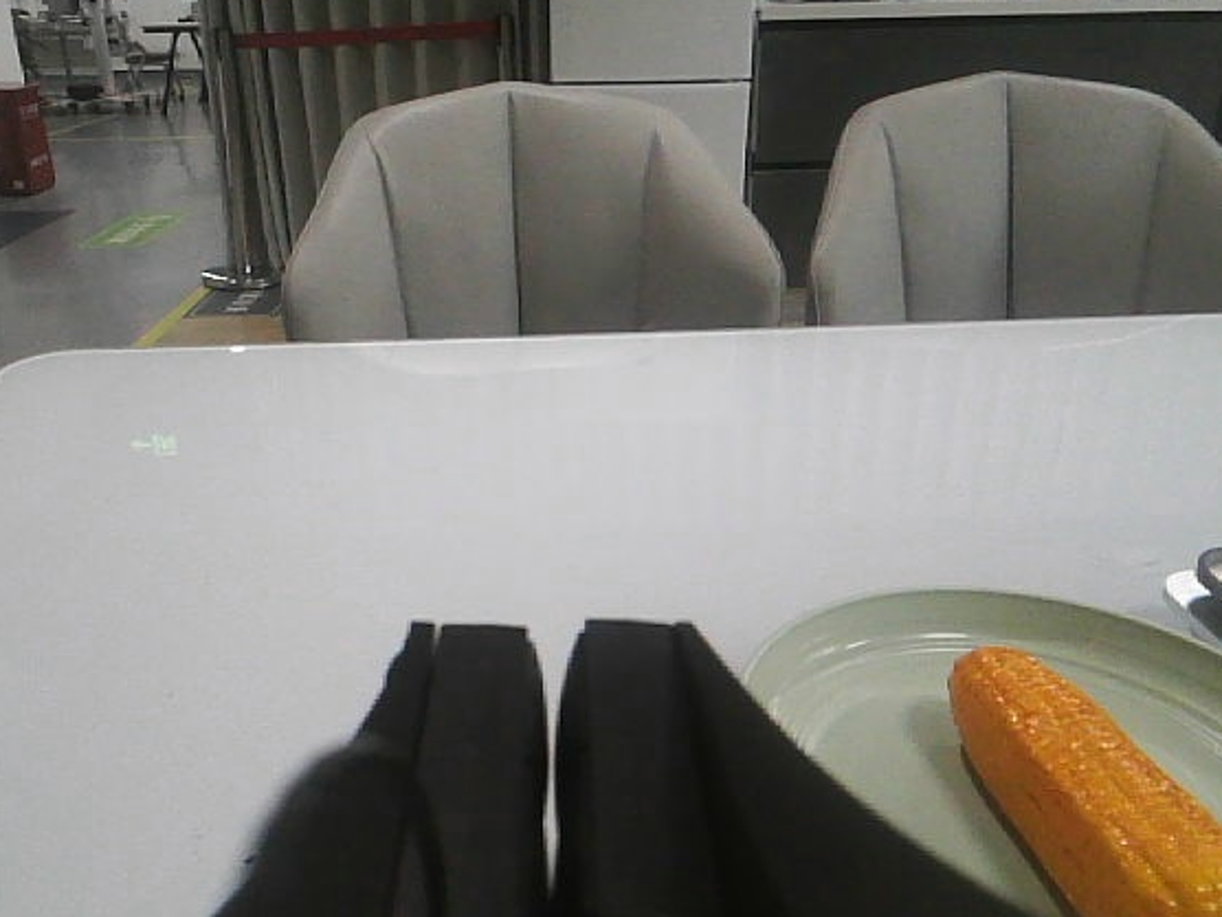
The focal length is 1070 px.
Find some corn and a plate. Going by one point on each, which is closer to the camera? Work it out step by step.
Corn: pixel (1143, 860), depth ≈ 28.5 cm
Plate: pixel (853, 674), depth ≈ 41.5 cm
Comparison: 28.5 < 41.5
Closer to the camera: corn
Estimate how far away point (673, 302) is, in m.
1.085
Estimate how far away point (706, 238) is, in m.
1.059
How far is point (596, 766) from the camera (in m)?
0.090
